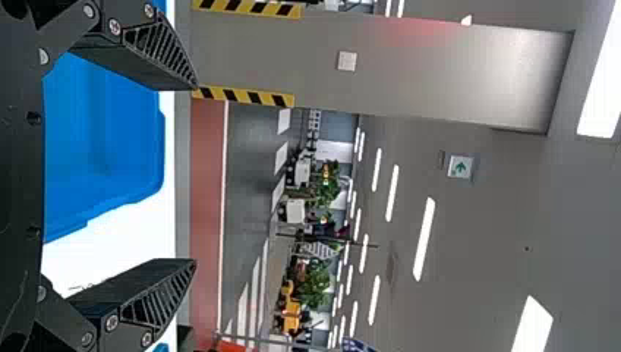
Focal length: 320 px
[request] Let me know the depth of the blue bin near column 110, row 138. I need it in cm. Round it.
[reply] 46 centimetres
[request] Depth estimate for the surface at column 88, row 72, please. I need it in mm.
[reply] 417 millimetres
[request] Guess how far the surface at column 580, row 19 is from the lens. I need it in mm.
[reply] 2130 millimetres
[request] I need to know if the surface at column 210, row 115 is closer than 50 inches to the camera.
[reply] No
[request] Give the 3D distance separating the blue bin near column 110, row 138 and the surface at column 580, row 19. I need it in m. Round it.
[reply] 2.88 metres
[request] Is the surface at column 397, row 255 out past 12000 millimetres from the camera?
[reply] No
